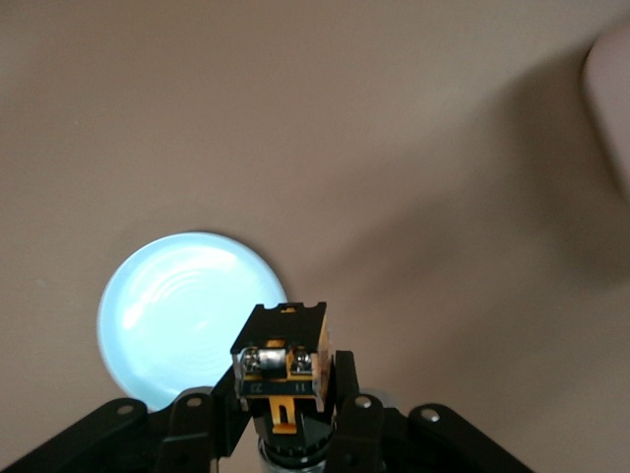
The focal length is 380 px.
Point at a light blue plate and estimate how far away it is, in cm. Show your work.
Location: (178, 303)
Endpoints: (118, 382), (238, 242)
Size in pixels = sqrt((238 - 118)^2 + (382 - 242)^2) = 184 px
Physical size ≈ 18.1 cm
Distance from the camera = focal length * physical size / size in pixels = 380 * 18.1 / 184 = 37.4 cm
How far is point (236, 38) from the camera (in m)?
0.38
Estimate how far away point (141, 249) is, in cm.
37.1
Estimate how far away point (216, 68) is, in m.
0.38
